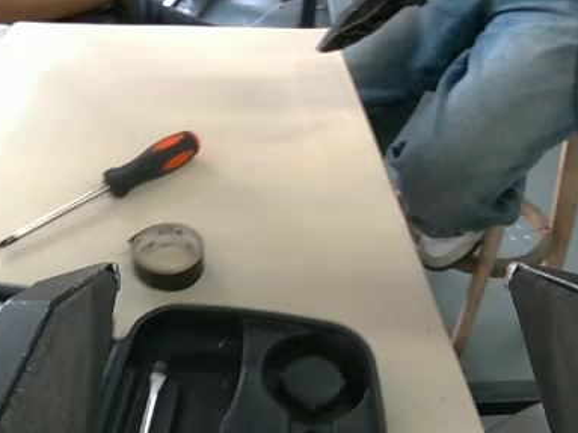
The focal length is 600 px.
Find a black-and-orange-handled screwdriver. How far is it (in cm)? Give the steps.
Location: (171, 153)
Endpoints: (10, 234), (198, 140)
Apparent size = sqrt((198 - 10)**2 + (234 - 140)**2) = 210 px
Physical size ~ 15.4 cm
Distance = focal length * physical size / apparent size = 600 * 15.4 / 210 = 44.0 cm
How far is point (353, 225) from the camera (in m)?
0.43
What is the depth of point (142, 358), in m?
0.31
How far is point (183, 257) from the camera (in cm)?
38.7
